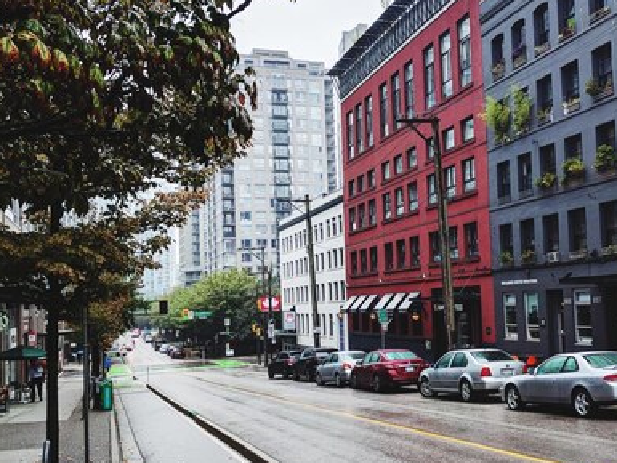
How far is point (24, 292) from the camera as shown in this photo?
10178mm

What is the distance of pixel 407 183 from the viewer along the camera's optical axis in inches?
1694

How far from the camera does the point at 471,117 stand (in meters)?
35.2

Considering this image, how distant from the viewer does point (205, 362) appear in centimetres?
7149

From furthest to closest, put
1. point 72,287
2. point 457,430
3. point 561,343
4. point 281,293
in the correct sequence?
1. point 281,293
2. point 561,343
3. point 457,430
4. point 72,287

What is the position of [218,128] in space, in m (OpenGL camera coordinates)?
(-0.78, 0.90, -6.37)

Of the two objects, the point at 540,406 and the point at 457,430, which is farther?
the point at 540,406

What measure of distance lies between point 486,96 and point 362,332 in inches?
851

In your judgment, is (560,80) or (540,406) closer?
(540,406)

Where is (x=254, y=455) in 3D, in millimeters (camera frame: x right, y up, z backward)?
(-948, -3934, -12339)

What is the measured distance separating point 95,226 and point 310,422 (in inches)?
334

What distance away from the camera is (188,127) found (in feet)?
21.5

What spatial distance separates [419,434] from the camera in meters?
13.6

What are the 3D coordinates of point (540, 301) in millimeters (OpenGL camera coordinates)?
(9767, -2957, -28939)

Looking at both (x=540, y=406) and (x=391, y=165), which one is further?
(x=391, y=165)

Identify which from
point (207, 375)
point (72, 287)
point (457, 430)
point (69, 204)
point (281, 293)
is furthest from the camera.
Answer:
point (281, 293)

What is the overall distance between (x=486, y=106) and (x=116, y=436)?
23488 mm

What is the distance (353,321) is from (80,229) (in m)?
42.1

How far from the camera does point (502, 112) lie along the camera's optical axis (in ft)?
104

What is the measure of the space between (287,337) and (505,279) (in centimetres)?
3432

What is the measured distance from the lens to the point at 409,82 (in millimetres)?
43432

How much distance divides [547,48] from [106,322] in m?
20.8

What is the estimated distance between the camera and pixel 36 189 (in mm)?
7302
